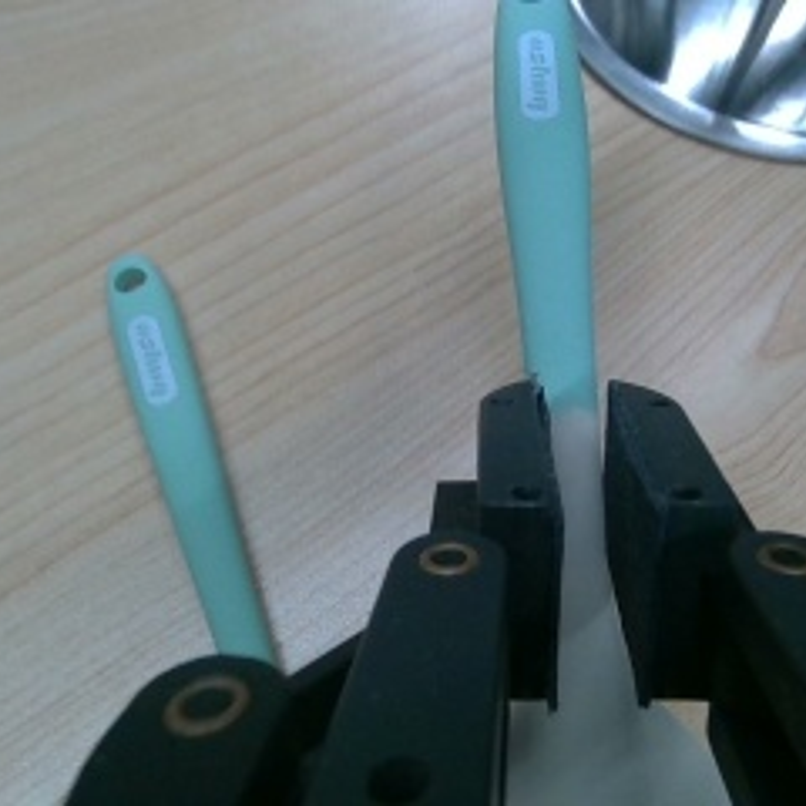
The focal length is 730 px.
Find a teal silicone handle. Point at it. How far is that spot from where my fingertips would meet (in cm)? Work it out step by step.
Where the fingertips would meet: pixel (560, 451), depth ≈ 11.4 cm
Teal silicone handle: pixel (149, 330), depth ≈ 16.9 cm
Ahead = object depth - fingertip depth = 16.9 - 11.4 = 5.5 cm
Right of the fingertips ≈ -9.1 cm
Down from the fingertips ≈ -2.4 cm
Distance = √(ahead² + right² + down²) = √(5.5² + (-9.1)² + (-2.4)²) = 10.9 cm
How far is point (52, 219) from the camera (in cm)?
19.0
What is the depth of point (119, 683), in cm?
14.4
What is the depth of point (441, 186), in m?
0.20
